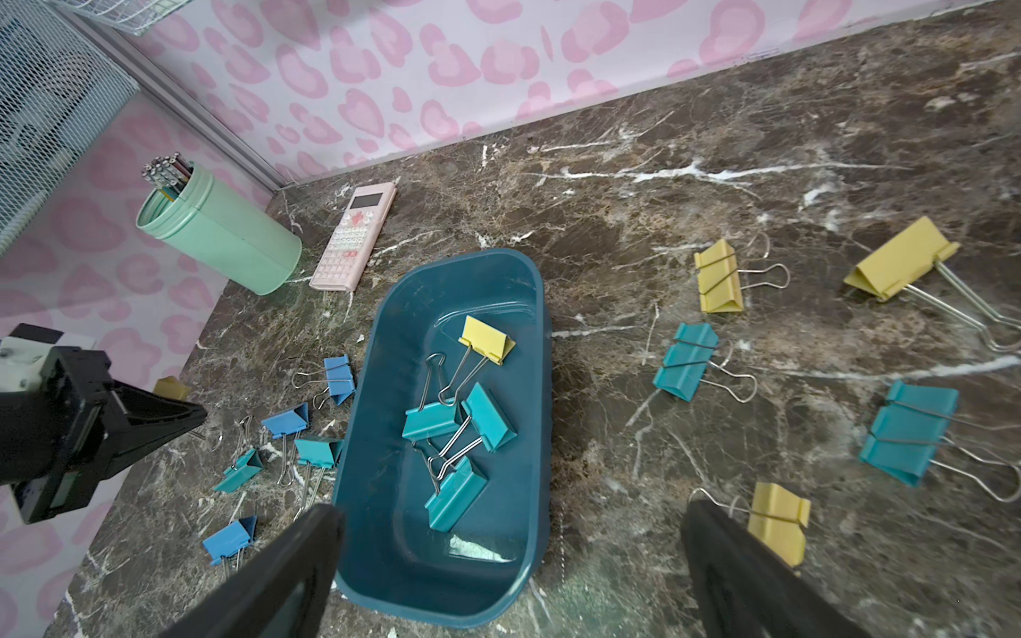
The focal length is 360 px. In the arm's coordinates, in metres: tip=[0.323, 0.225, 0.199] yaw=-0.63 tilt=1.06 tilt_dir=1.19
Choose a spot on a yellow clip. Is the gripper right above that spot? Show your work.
Yellow clip: pixel (902, 260)
Spot straight below the gripper: (621, 541)
Gap right in the picture ≈ 0.202 m
Gap up in the picture ≈ 0.145 m
Picture right, in the arm's axes = (cos(yaw), sin(yaw)) = (cos(-0.63), sin(-0.63)) = (0.808, -0.589)
Picture up, in the arm's axes = (-sin(yaw), cos(yaw)) = (0.589, 0.808)
Move = gap right × picture right + gap up × picture up = 0.202 × (0.808, -0.589) + 0.145 × (0.589, 0.808) = (0.249, -0.002) m
Goal = tip + move = (0.323, 0.225) + (0.249, -0.002) = (0.572, 0.223) m
Length of the move = √(0.249² + (-0.002)²) = 0.249 m
Lined up (within 0.02 m)? 0.249 ≥ 0.02, so no
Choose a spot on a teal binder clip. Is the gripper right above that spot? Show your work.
Teal binder clip: pixel (462, 486)
Spot straight below the gripper: (621, 541)
Gap right in the picture ≈ -0.112 m
Gap up in the picture ≈ 0.035 m
Picture right, in the arm's axes = (cos(yaw), sin(yaw)) = (cos(-0.63), sin(-0.63)) = (0.808, -0.589)
Picture up, in the arm's axes = (-sin(yaw), cos(yaw)) = (0.589, 0.808)
Move = gap right × picture right + gap up × picture up = -0.112 × (0.808, -0.589) + 0.035 × (0.589, 0.808) = (-0.070, 0.094) m
Goal = tip + move = (0.323, 0.225) + (-0.070, 0.094) = (0.253, 0.319) m
Length of the move = √((-0.070)² + 0.094²) = 0.117 m
Lined up (within 0.02 m)? 0.117 ≥ 0.02, so no
